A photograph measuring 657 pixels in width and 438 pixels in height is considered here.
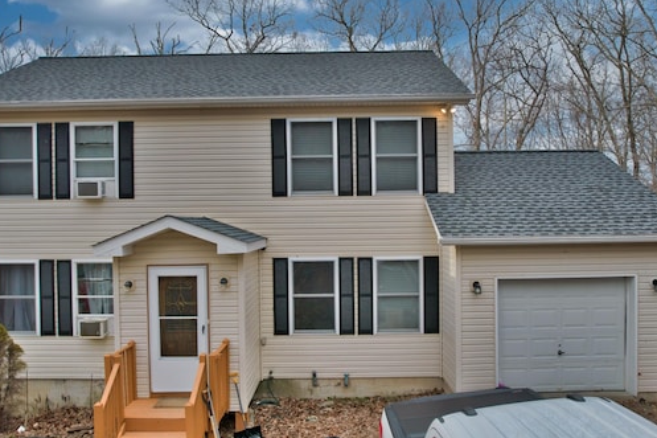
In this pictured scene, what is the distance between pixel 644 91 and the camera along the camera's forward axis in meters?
19.8

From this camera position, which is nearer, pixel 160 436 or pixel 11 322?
pixel 160 436

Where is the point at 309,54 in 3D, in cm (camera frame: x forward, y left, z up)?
(1162, 44, 392)

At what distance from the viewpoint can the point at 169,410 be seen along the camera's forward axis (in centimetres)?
681

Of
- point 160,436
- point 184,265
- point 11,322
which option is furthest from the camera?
point 11,322

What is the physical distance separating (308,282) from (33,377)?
521 cm

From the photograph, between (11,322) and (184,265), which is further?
(11,322)

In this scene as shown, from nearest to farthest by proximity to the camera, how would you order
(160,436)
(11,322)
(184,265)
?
(160,436), (184,265), (11,322)

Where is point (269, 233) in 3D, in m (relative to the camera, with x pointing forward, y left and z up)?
(8.78, 1.07, -0.26)

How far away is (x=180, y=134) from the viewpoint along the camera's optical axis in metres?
8.82

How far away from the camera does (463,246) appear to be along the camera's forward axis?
784 centimetres

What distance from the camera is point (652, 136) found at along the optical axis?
20939 mm

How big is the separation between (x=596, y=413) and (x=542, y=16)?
72.3ft

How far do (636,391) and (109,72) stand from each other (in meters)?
11.6

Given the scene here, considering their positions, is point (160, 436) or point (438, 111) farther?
point (438, 111)

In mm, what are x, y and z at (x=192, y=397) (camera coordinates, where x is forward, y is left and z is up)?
(6177, 1716, -2246)

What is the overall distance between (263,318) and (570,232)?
530 centimetres

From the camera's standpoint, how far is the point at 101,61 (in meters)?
11.1

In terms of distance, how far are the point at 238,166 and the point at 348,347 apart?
12.5 feet

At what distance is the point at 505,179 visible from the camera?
950 cm

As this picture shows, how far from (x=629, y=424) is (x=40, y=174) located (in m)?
9.38

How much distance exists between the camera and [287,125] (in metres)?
8.82

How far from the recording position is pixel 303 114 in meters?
8.83
